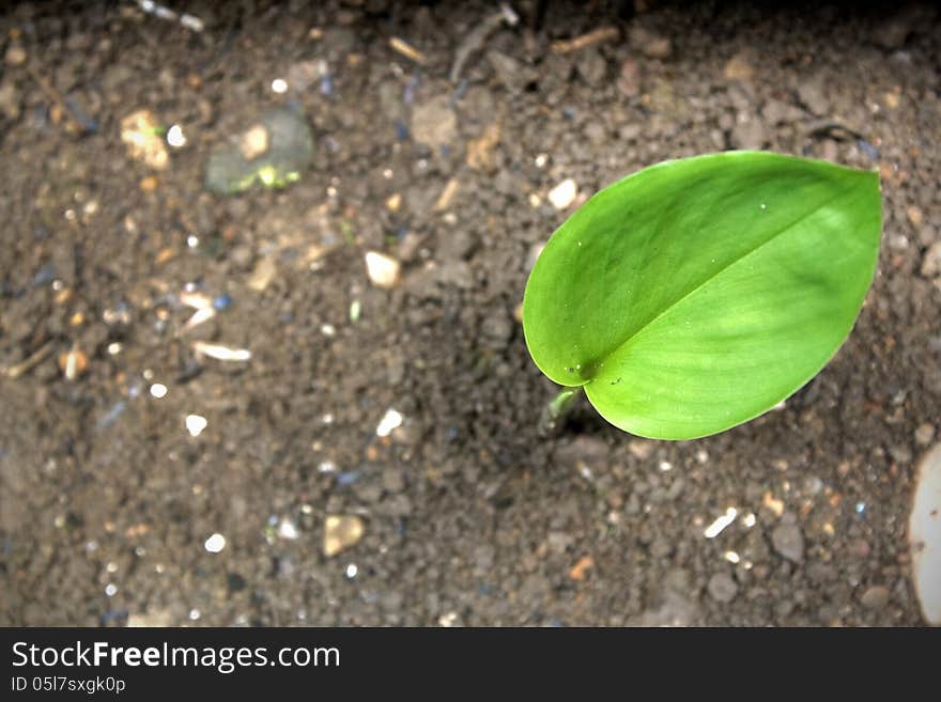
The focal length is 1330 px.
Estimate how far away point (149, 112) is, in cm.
30.9
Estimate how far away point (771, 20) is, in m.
0.306
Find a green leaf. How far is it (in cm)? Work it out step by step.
Location: (703, 290)
Edge pixels: (536, 360), (879, 213)
Apparent size = √((879 - 536)² + (360 - 213)²) = 373 px
Physical size ≈ 6.5 cm
Distance = focal length × physical size / apparent size = 1330 × 6.5 / 373 = 23.2 cm
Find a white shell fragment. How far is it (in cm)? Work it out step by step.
Location: (220, 352)
Edge pixels: (193, 346), (250, 357)
Apparent size = √((250 - 193)² + (357 - 346)²) = 58 px
Physical size ≈ 1.3 cm
Distance = focal length × physical size / apparent size = 1330 × 1.3 / 58 = 29.8 cm
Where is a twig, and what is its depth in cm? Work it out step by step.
Location: (480, 39)
Edge pixels: (449, 77), (509, 6)
Apparent size = √((509 - 449)² + (77 - 6)²) = 93 px
Physical size ≈ 2.1 cm
Distance = focal length × physical size / apparent size = 1330 × 2.1 / 93 = 30.0 cm
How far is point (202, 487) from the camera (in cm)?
30.1
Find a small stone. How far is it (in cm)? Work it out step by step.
Location: (262, 154)
Edge pixels: (205, 183), (309, 129)
Apparent size = √((309 - 205)² + (183 - 129)²) = 117 px
Physical size ≈ 2.7 cm
Distance = focal length × physical size / apparent size = 1330 × 2.7 / 117 = 30.7 cm
